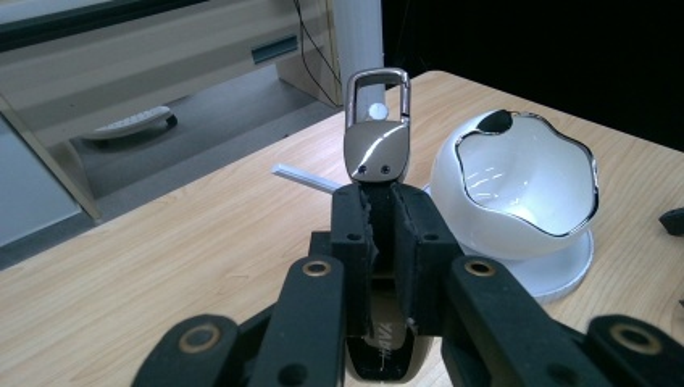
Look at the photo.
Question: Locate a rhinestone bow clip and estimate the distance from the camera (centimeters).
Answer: This image doesn't seem to have a rhinestone bow clip in it.

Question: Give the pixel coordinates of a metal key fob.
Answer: <376, 152>

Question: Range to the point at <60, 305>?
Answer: 33.6 centimeters.

